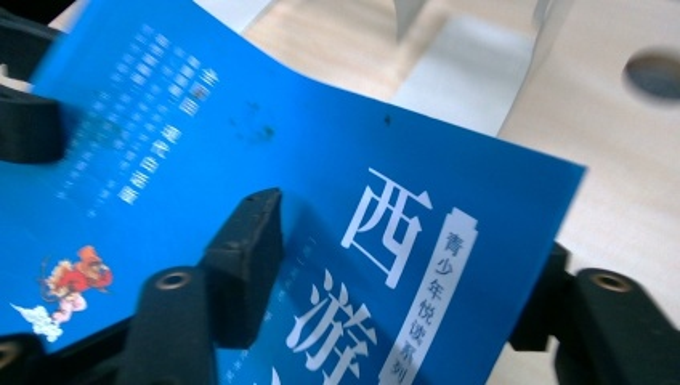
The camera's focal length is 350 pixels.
Is pixel column 82, row 312 more than 2.4 inches from where the picture was taken? Write 1 for yes and 0 for no.
1

distance camera pixel column 170, row 45
Close to 5 inches.

Work out whether pixel column 579, row 90 or pixel column 52, row 215 is the more distant one.
The farther one is pixel column 579, row 90.

How far does the camera sit from pixel column 116, row 39?
Depth: 5 inches.

how about pixel column 93, row 44, is it farther than 2 inches from the camera
Write 1 for yes and 0 for no.
1

What's the spatial distance between pixel column 93, row 44 and pixel column 82, row 312?
~4 inches

